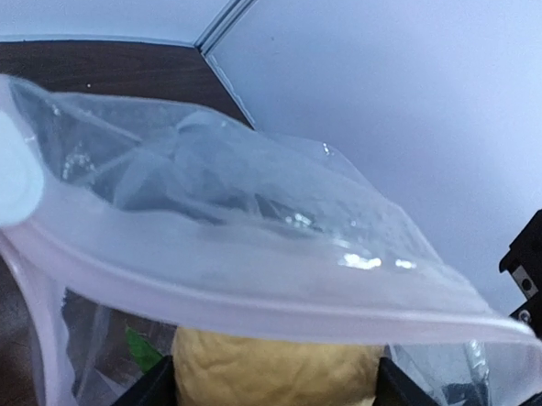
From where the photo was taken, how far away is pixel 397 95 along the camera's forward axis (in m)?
0.45

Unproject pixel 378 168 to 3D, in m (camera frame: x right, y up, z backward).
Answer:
(0.182, 0.060, -0.501)

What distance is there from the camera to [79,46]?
0.33 meters

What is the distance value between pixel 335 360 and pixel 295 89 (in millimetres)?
530

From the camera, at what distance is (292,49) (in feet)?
1.70

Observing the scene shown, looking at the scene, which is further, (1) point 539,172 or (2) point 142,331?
(1) point 539,172

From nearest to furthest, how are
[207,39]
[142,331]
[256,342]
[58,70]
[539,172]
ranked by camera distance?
1. [256,342]
2. [142,331]
3. [58,70]
4. [539,172]
5. [207,39]

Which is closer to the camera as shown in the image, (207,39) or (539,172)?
(539,172)

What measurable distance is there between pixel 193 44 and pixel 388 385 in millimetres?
648

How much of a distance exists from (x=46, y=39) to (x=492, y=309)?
83.4 cm

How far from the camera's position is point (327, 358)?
0.229ft

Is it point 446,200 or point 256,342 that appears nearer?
point 256,342

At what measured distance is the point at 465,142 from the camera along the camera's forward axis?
0.42 m

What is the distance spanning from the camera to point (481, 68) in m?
0.37

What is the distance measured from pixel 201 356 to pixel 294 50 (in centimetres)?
55.2

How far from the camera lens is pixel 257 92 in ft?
1.89

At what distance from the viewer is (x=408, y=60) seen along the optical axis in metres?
0.43

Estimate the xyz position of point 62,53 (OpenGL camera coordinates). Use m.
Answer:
(-0.271, 0.198, -0.309)

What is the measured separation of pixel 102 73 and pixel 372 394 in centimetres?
43.3

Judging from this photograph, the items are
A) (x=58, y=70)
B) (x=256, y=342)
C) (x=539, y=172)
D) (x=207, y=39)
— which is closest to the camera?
(x=256, y=342)

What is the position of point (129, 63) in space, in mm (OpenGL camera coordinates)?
(-206, 206, -390)

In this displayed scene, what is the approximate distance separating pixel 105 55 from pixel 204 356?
44.1 cm

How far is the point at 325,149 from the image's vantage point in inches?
21.24
